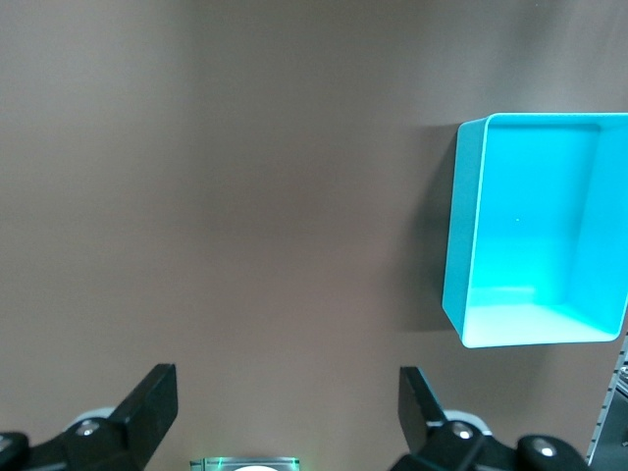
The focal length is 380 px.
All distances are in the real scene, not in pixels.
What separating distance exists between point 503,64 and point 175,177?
1.618ft

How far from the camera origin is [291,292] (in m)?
0.606

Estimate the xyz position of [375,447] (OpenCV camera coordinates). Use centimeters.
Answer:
(11.1, 39.6, 70.8)

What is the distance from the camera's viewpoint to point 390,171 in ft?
1.846

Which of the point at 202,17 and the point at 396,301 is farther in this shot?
the point at 396,301

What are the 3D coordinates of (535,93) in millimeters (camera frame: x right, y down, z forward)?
(318, -208, 546)

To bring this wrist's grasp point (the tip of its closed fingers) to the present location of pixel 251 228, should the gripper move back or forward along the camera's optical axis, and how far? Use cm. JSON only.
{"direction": "forward", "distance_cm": 40.8}

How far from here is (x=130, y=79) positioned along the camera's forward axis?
1.649 feet

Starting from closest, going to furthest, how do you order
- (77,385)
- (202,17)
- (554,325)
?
(202,17), (554,325), (77,385)

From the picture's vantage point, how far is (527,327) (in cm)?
58.3

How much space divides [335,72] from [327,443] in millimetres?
632

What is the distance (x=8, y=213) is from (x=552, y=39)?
81.1 centimetres

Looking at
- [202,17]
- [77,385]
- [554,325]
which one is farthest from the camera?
[77,385]

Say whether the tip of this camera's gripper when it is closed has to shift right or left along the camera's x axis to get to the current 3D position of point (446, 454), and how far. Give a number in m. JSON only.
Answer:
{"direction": "right", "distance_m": 0.043}

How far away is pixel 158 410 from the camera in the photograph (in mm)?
132

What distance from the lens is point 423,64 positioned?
1.718 ft

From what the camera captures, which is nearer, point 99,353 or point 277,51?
point 277,51

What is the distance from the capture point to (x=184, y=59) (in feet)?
1.642

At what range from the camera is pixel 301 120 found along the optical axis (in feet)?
1.750

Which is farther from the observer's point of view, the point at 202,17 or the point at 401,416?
the point at 202,17

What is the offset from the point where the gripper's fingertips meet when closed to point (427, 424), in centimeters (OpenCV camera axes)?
(4.4, -0.4, -5.1)

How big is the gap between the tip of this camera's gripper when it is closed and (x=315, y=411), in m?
0.570

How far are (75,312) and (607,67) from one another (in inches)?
34.56

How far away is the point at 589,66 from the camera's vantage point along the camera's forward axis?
54.0 cm

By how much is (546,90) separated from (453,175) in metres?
0.175

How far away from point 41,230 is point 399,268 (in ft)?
1.777

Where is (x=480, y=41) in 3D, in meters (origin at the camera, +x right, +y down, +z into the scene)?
(0.227, -0.270, 0.521)
